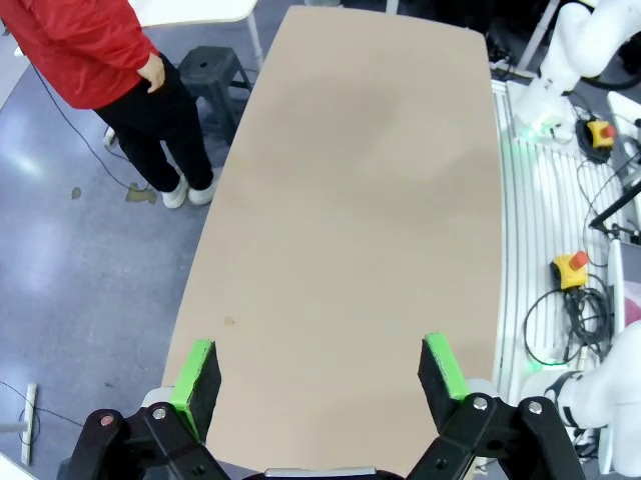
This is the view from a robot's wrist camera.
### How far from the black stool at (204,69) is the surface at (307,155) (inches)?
42.1

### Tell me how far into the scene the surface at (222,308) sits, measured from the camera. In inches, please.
25.6

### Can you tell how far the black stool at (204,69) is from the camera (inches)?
57.9

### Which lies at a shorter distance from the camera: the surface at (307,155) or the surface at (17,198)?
surface at (307,155)

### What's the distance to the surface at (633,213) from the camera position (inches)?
32.4

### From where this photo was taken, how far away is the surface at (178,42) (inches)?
85.7

